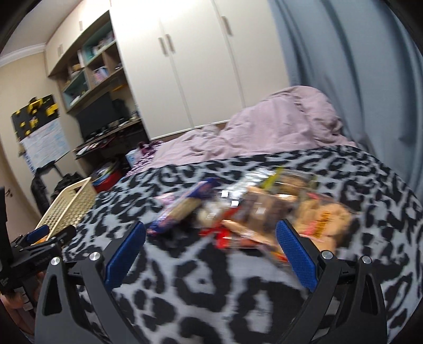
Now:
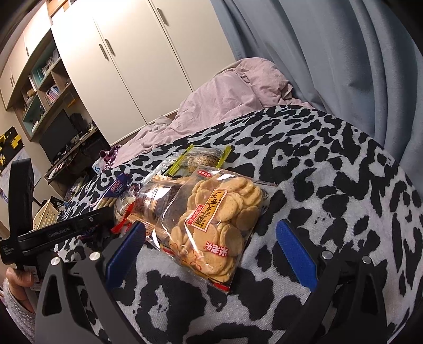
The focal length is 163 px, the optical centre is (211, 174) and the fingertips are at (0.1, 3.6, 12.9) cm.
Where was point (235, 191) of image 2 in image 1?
[337, 213]
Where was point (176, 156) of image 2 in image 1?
[264, 172]
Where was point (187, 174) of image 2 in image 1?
[279, 191]
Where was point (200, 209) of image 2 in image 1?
[313, 224]
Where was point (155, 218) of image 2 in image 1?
[267, 229]
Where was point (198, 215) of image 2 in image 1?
[314, 229]
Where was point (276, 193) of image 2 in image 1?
[354, 220]
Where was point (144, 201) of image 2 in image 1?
[251, 210]
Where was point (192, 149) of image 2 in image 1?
[284, 170]
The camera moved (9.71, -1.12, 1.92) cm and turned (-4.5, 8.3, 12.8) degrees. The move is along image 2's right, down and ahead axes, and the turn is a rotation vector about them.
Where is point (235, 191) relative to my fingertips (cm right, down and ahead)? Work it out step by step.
Same point in image 1: (337, 213)
Lens distortion: too large to triangulate
Depth by eye: about 12.9 cm
Right of the camera = (x - centre x) * depth / focal length = (235 - 211) * 12.9 / 163 = 1.9 cm
Down from the camera = (y - centre y) * depth / focal length = (191 - 174) * 12.9 / 163 = 1.3 cm
From the fingertips = (right, down, depth) - fingertips = (1.9, 1.3, 12.9) - (0.1, 3.6, 12.9) = (1.8, -2.3, 0.0) cm
If I closed now, would that point be between the fingertips? no
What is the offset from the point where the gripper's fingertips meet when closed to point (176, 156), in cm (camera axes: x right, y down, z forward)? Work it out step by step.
Same point in image 1: (264, 172)
Lens distortion: small
Without the rotation = (264, 172) rotated by (4.5, -8.3, -12.8) degrees = (236, 151)
Parallax in x = 236 - 176 = 60 px
Pixels from centre = 236 - 211 = 25 px
Depth = (focal length * move right - pixels from centre * move ahead) / parallax = (163 * 9.71 - 25 * 1.92) / 60 = (1582.73 - 48) / 60 = 1534.73 / 60 = 25.6 cm
Right of the camera = (x - centre x) * depth / focal length = (176 - 211) * 25.6 / 163 = -5.5 cm
Down from the camera = (y - centre y) * depth / focal length = (156 - 174) * 25.6 / 163 = -2.8 cm
From the fingertips = (right, down, depth) - fingertips = (-5.5, -2.8, 25.6) - (0.1, 3.6, 12.9) = (-5.6, -6.4, 12.7) cm
If I closed now, would that point be between the fingertips? no
